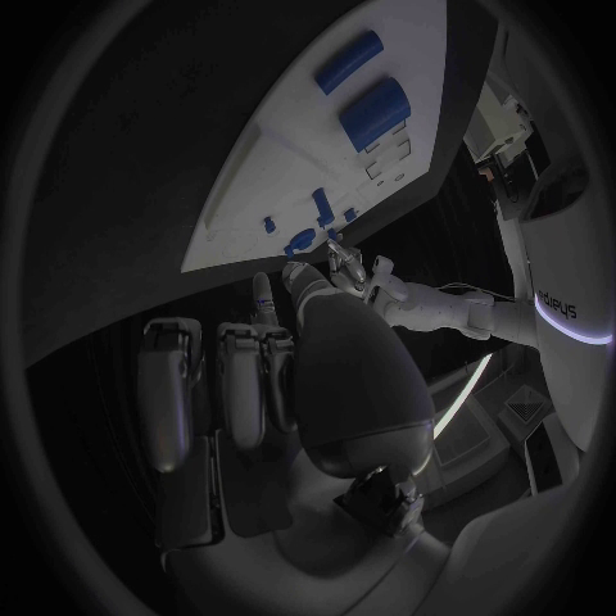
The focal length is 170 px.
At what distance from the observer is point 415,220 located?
42.89 inches

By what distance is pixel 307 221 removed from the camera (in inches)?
11.97

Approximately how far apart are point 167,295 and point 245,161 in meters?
0.288

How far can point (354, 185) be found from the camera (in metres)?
0.259

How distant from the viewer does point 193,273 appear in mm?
275

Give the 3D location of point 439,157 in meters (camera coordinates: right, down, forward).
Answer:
(0.299, -0.267, 0.254)

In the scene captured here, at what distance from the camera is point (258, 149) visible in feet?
0.363

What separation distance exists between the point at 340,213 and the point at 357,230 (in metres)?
0.255

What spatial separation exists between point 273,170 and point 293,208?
86mm

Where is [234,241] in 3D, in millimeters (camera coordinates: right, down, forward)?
(-110, -83, 250)

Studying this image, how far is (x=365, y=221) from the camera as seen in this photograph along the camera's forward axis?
0.508 m

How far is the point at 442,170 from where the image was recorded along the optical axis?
31.9 centimetres

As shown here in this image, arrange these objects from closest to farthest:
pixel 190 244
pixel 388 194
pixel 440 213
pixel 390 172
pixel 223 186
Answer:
1. pixel 223 186
2. pixel 190 244
3. pixel 390 172
4. pixel 388 194
5. pixel 440 213

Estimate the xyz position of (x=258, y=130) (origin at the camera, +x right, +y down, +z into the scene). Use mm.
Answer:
(-35, -109, 102)

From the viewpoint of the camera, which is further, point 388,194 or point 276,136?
point 388,194

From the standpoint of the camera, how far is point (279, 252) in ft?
1.300

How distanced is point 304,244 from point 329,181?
178 mm

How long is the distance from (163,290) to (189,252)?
0.381 ft

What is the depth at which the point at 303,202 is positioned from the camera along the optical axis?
0.220 metres

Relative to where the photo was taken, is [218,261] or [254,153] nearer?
[254,153]

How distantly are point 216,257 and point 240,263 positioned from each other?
0.094 m

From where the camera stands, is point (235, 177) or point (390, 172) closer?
point (235, 177)

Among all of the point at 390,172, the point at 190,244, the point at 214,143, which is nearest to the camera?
the point at 214,143
